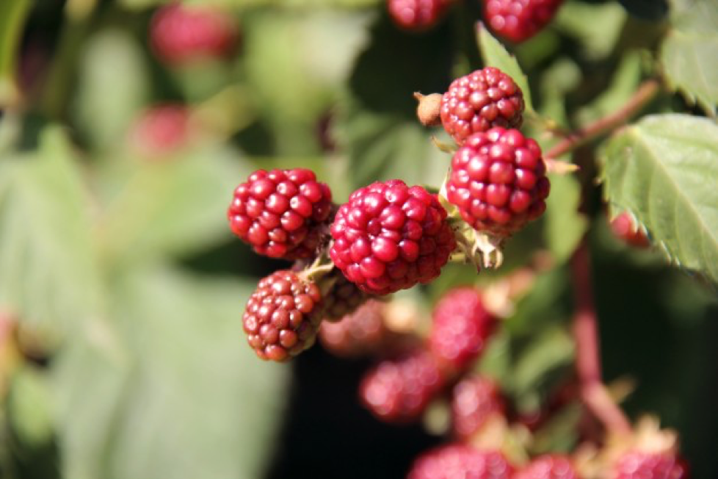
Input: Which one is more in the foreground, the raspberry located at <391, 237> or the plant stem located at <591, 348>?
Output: The raspberry is in front.
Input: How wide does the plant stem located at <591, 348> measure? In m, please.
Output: Looks like 0.004 meters.
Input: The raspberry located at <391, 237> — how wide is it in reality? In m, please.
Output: Approximately 0.017 meters.
